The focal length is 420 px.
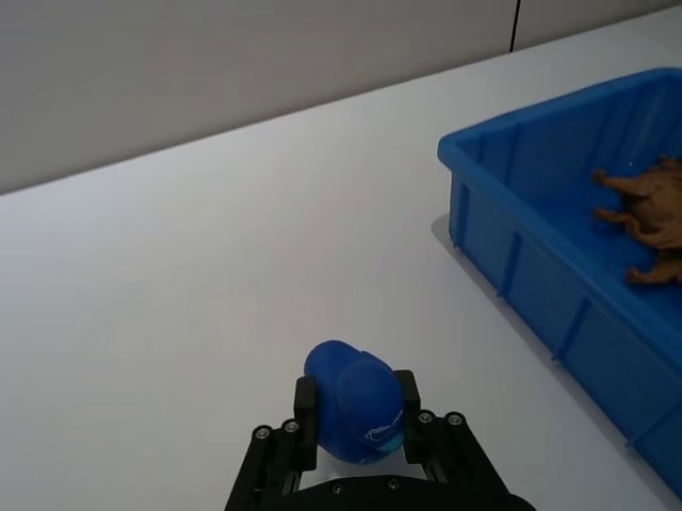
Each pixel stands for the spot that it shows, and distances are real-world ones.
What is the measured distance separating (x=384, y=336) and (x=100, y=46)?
32.8 centimetres

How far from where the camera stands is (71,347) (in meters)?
0.248

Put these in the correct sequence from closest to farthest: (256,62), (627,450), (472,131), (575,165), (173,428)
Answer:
(627,450) → (173,428) → (472,131) → (575,165) → (256,62)

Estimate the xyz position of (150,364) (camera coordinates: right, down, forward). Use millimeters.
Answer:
(-108, 65, 235)

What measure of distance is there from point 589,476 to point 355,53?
39.8 centimetres

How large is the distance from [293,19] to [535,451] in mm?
385

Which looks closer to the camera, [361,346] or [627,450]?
[627,450]

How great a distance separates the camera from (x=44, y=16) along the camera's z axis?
318 mm

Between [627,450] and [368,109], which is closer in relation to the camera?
[627,450]

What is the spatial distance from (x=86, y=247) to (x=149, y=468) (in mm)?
183

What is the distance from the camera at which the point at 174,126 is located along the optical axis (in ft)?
1.324

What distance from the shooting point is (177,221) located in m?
0.322

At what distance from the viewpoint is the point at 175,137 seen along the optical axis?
41.0cm

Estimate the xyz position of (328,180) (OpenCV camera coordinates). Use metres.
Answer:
(-0.011, -0.056, 0.341)

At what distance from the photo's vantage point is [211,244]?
0.301m

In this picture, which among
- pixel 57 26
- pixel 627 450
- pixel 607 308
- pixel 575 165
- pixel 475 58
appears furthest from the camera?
pixel 475 58

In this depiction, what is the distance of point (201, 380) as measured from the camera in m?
0.226

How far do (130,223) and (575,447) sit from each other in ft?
1.057

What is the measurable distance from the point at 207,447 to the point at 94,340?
0.346 feet

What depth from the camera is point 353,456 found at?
0.529 feet

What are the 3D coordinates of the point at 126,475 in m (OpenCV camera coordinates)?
(-0.102, 0.106, 0.195)

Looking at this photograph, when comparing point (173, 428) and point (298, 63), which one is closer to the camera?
point (173, 428)

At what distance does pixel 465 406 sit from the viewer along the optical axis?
0.668ft
